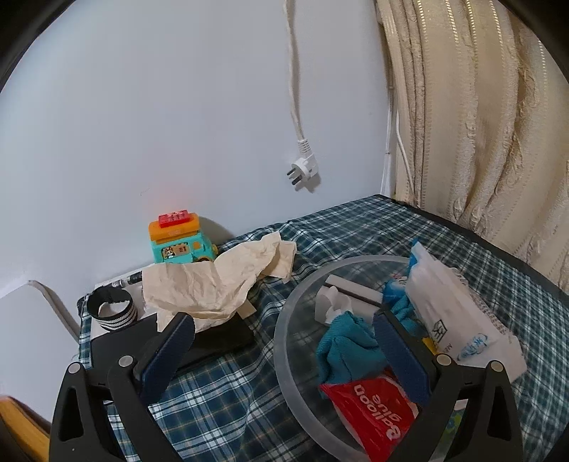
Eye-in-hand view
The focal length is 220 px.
Q1. Check which of the spot at <189, 81> and the spot at <352, 66> is farther from the camera.
A1. The spot at <352, 66>

Q2. Please report how much more distance separates the camera from the spot at <277, 115> than from the spot at <198, 298>. I need it in meters.
A2. 0.089 m

Q3. State how much farther from the camera the spot at <322, 128> is than the spot at <203, 79>. I need it in meters.
A3. 0.146 m

Q4. Roughly how far is the spot at <189, 81> from the spot at <198, 298> in the actual scene? I need it in meters.
A4. 0.264 m

Q5. Measure the straight-line distance from the spot at <330, 403> to the spot at <277, 115>. I need it in meters.
A5. 0.361 m

